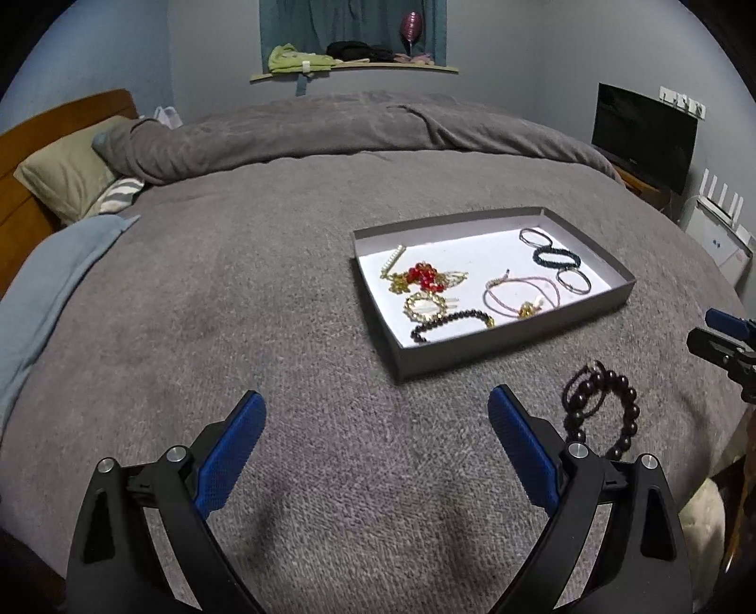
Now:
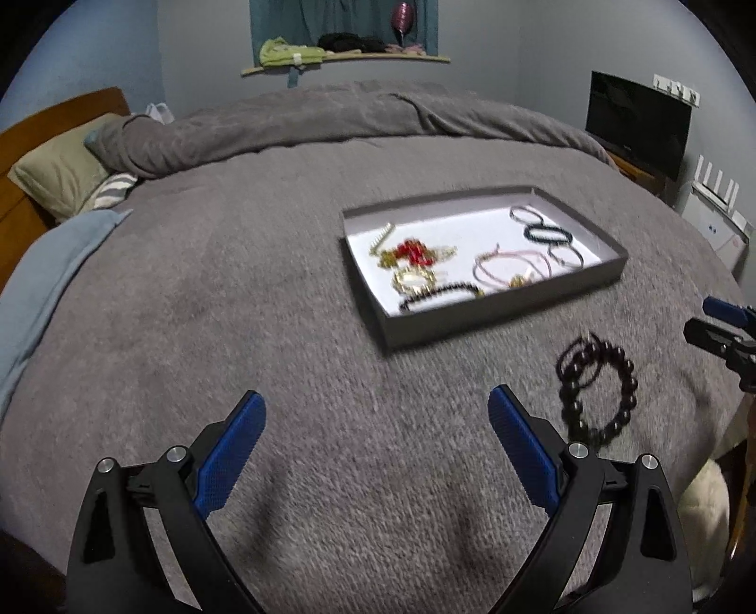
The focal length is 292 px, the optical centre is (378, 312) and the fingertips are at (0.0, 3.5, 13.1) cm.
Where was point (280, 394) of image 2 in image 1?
[294, 421]
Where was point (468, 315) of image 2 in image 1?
[479, 344]
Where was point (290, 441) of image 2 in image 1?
[305, 469]
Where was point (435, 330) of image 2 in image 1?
[446, 359]
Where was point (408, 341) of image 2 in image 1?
[420, 370]
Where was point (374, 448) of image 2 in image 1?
[387, 477]
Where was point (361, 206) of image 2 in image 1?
[372, 226]
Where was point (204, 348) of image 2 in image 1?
[215, 370]
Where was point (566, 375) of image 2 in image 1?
[571, 404]
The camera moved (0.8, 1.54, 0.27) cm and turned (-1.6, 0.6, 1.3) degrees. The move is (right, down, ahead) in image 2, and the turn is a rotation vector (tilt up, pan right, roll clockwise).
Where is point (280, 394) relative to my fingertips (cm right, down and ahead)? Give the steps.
Match in image 1: (294, 421)
Lens distortion: too large to triangulate
Depth ~ 18.2 cm
Right of the camera ~ -6.5 cm
Down from the camera ~ 5.5 cm
From the fingertips = (right, down, depth) - fingertips = (-6.5, 5.5, 18.2) - (0.0, 3.5, 13.1) = (-6.5, 2.0, 5.1) cm
If I closed now, would that point be between the fingertips? no
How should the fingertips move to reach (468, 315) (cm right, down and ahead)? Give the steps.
Match in image 1: (479, 344)
Lens distortion: too large to triangulate
Depth ~ 20.7 cm
Right of the camera ~ 6.7 cm
Down from the camera ~ 0.2 cm
From the fingertips = (right, down, depth) - fingertips = (6.7, 0.2, 20.7) - (0.0, 3.5, 13.1) = (6.7, -3.3, 7.6) cm
If I closed now, would that point be between the fingertips? no
